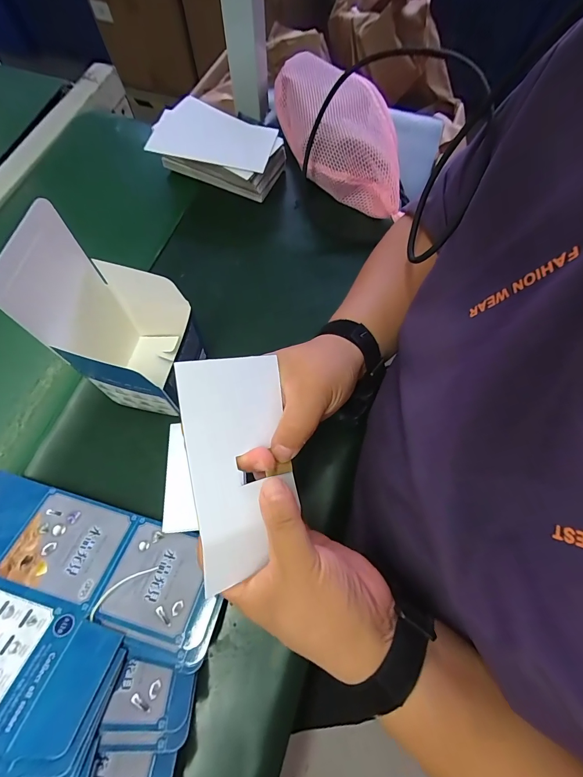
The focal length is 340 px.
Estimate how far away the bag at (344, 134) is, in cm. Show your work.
Endpoints: (305, 51), (378, 218)
True span ≈ 24.5 cm
Apparent span = √((378 − 305)² + (218 − 51)²) = 182 px
Distance = focal length × true span / apparent span = 340 × 24.5 / 182 = 45.8 cm
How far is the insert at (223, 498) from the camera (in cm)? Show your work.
Endpoints: (221, 359), (249, 578)
True span ≈ 15.0 cm
Apparent span = √((249 − 221)² + (578 − 359)²) = 221 px
Distance = focal length × true span / apparent span = 340 × 15.0 / 221 = 23.1 cm
